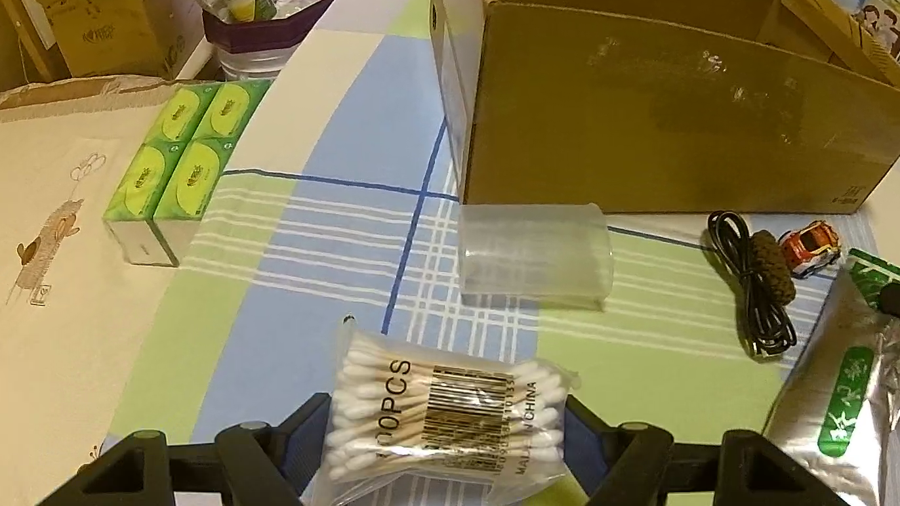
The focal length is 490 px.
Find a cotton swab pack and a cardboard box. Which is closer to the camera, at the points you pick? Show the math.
Cotton swab pack: pixel (420, 410), depth: about 13.5 cm
Cardboard box: pixel (607, 72), depth: about 18.4 cm
Compare the depths: 13.5 < 18.4
Answer: cotton swab pack
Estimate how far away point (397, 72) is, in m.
0.335
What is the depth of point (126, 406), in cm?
19.2
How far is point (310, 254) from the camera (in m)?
0.247
